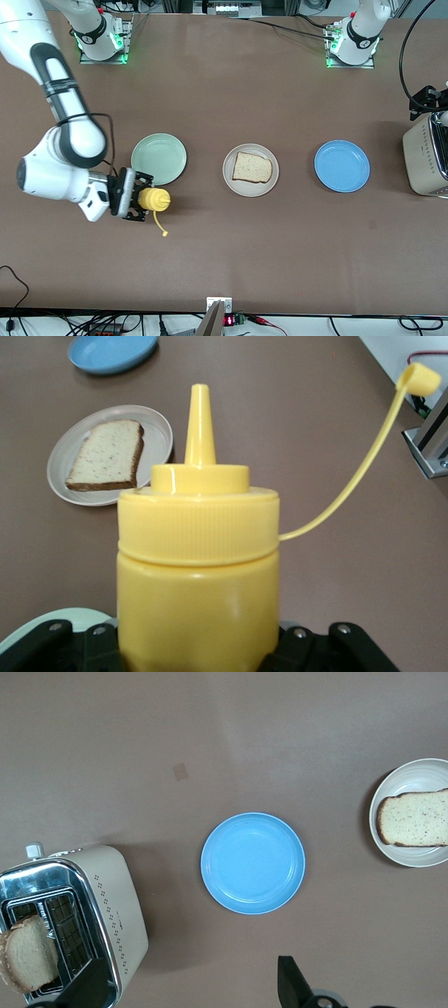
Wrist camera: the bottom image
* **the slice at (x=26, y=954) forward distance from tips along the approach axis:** 8.9 inches.
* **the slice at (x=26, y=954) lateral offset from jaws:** 9.8 inches left.
